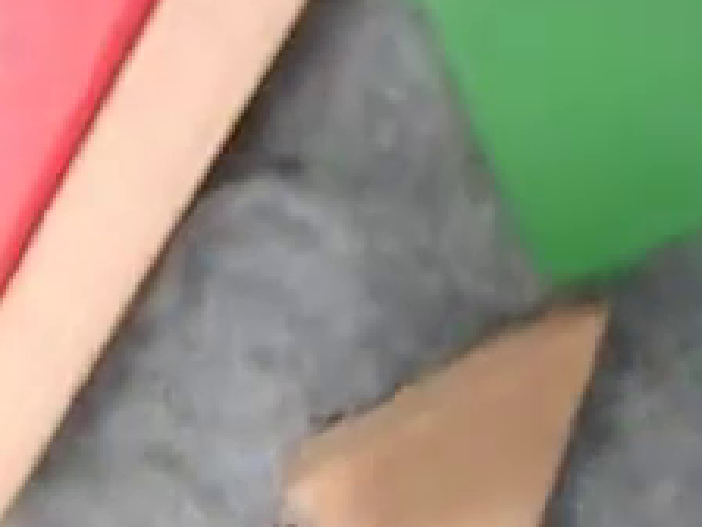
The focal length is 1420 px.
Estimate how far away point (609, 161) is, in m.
0.122
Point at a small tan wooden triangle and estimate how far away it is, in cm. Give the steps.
Position in the image: (418, 494)
Endpoints: (310, 442), (539, 517)
Apparent size = √((539 − 310)² + (517 − 442)²) = 241 px
True size ≈ 2.3 cm
Distance from the camera = focal length × true size / apparent size = 1420 × 2.3 / 241 = 13.6 cm
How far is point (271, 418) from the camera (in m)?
0.140
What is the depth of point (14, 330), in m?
0.126
